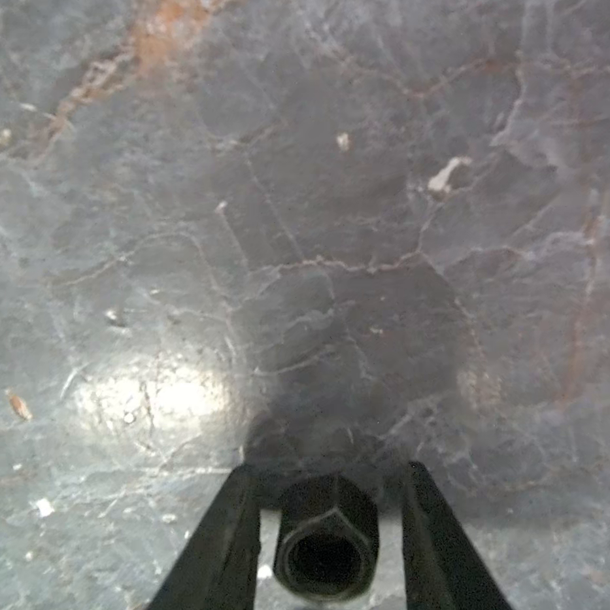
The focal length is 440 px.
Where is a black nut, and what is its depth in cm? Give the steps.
Pixel: (316, 498)
Endpoints: (279, 532), (378, 543)
Span in the image = sqrt((378 - 279)**2 + (543 - 532)**2) = 100 px
Actual span ~ 2.0 cm
Depth = focal length * actual span / span in the image = 440 * 2.0 / 100 = 8.8 cm
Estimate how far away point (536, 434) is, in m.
0.093
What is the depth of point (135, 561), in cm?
10.4
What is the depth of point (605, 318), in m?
0.087
